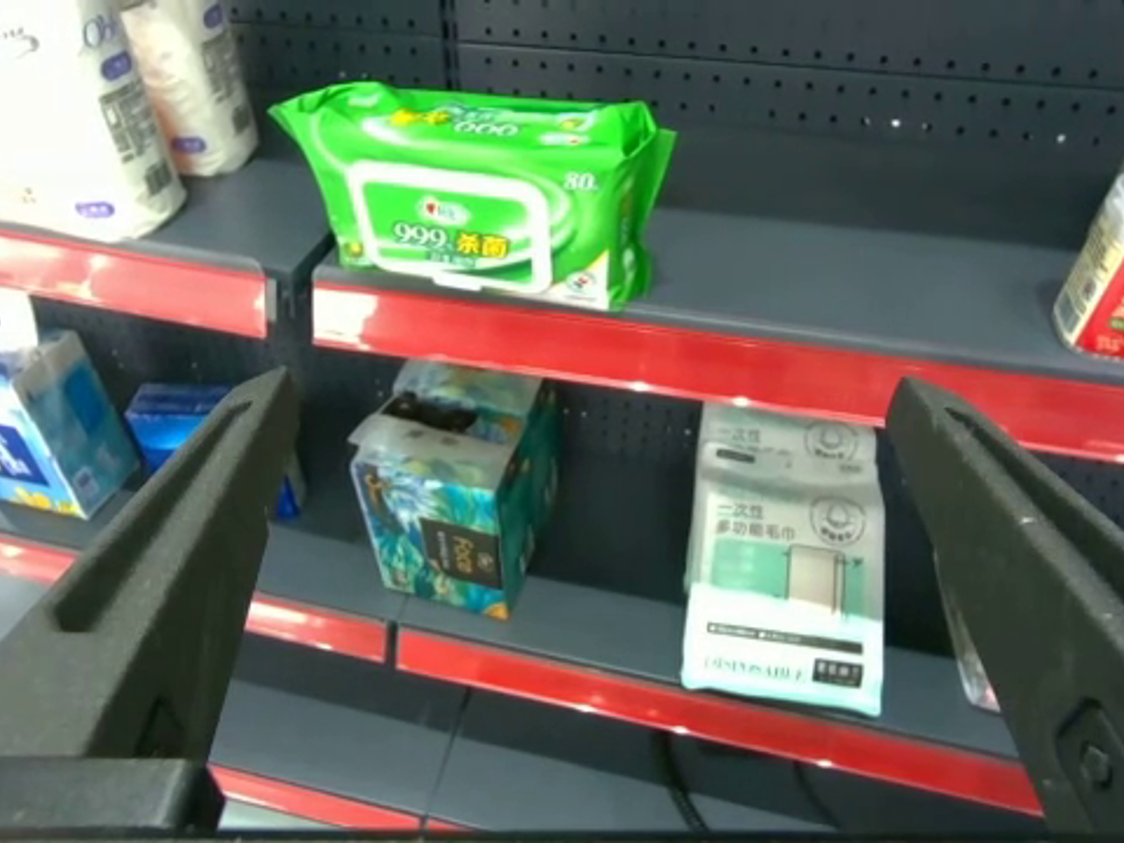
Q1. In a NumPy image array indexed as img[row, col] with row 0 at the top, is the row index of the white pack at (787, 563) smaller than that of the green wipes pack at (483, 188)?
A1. no

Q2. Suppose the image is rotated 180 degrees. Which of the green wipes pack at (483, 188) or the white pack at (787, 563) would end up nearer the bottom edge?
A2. the green wipes pack

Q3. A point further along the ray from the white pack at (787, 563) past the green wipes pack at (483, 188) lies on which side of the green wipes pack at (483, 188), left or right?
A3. left

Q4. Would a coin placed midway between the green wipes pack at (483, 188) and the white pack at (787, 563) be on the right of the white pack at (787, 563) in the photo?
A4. no

